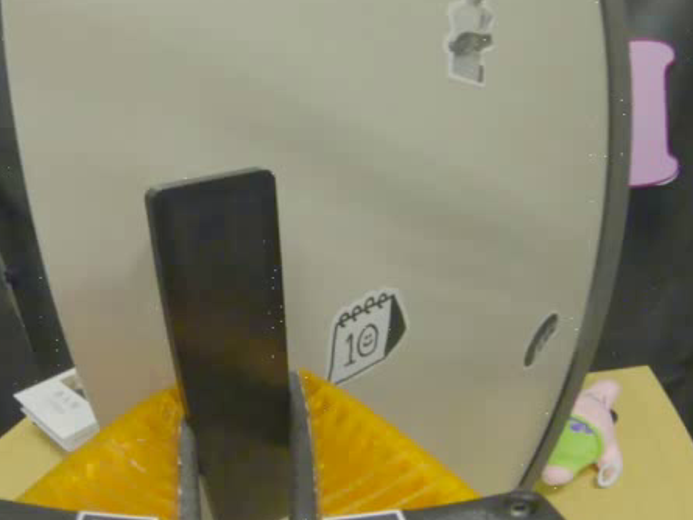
What's the distance from my viewpoint to point (x=449, y=98)? In inches, please. No need to be exact. Use a full sentence.
=> In this image, the depth of point (x=449, y=98) is roughly 7 in.
camera to point (x=165, y=19) longer than camera to point (x=17, y=365)? (yes/no)
=> No.
How much is the distance from point (x=432, y=203) to point (x=17, y=365)? In inches, please. No need to be exact. Use a full sentence.
=> As the crow flies, point (x=432, y=203) to point (x=17, y=365) is 42 in.
Quick one: depth of point (x=435, y=172)? In inches, please. No need to be exact. Use a full sentence.
=> Point (x=435, y=172) is at a depth of 8 in.
What's the depth of point (x=5, y=133) in this frame? In inches, please. No need to be exact. Use a full sentence.
=> The picture puts point (x=5, y=133) at a depth of 33 in.
Tell me if point (x=432, y=203) is nearer to the camera than 10 in. (yes/no)
=> Yes.
